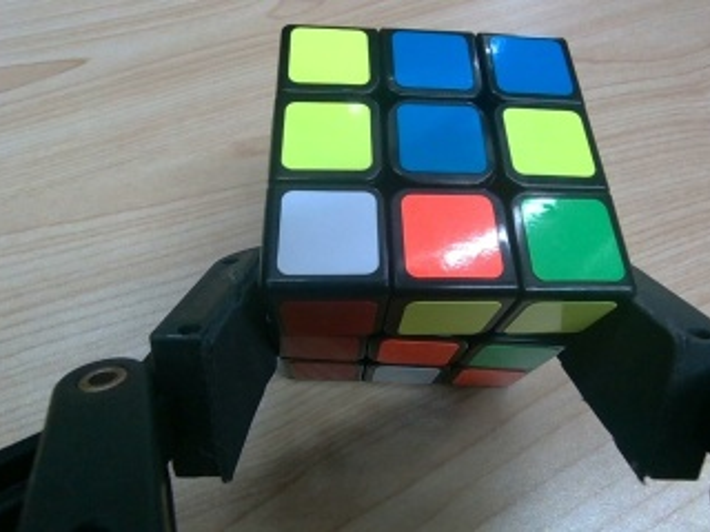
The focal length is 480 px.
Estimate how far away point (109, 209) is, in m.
0.134
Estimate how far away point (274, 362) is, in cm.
9.2
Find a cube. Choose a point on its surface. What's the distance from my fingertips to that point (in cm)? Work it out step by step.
Where the fingertips would meet: at (416, 298), depth ≈ 11.4 cm
Cube: at (438, 167), depth ≈ 7.6 cm
Ahead = object depth - fingertip depth = 7.6 - 11.4 = -3.8 cm
Right of the fingertips ≈ 0.0 cm
Down from the fingertips ≈ -2.3 cm
Total distance = √(ahead² + right² + down²) = √((-3.8)² + 0.0² + (-2.3)²) = 4.4 cm
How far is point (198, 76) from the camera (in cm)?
15.8
